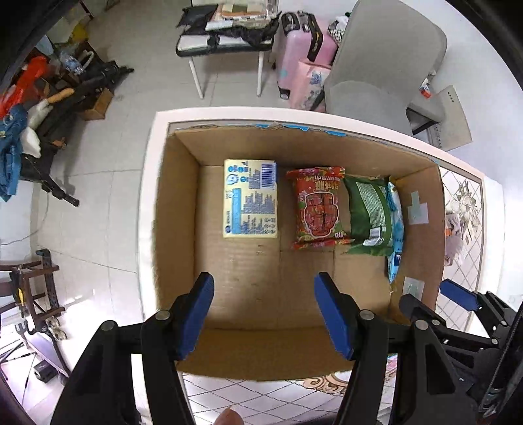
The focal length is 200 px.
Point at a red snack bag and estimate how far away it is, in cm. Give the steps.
Position in the image: (316, 185)
Endpoints: (314, 167), (322, 246)
Span in the image = sqrt((322 - 314)^2 + (246 - 167)^2) = 79 px
Actual span ≈ 10.5 cm
Depth = focal length * actual span / span in the image = 200 * 10.5 / 79 = 26.6 cm
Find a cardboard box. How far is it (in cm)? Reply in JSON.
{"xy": [264, 331], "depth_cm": 26.1}
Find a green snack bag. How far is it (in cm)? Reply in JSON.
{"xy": [371, 223], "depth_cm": 24.1}
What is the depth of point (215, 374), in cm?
16.1
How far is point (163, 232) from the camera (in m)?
0.18
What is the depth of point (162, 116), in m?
0.27
